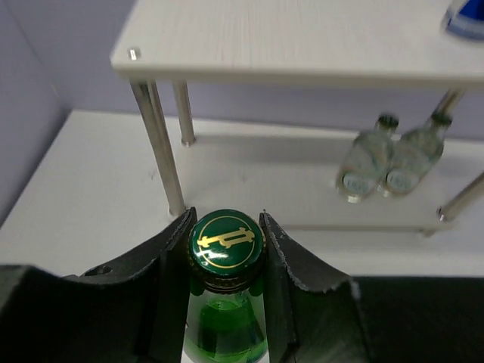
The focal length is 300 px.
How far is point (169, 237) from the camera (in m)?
0.106
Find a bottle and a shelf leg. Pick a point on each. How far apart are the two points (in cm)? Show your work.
Bottle: pixel (364, 168), depth ≈ 44.3 cm
Shelf leg: pixel (145, 92), depth ≈ 29.7 cm
Gap in the image plane ≈ 29.0 cm
Depth gap = 44.3 - 29.7 = 14.6 cm
Distance = sqrt(gap in the image plane^2 + depth gap^2) = sqrt(29.0^2 + 14.6^2) = 32.5 cm
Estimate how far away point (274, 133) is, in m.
0.693
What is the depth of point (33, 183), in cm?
60.1
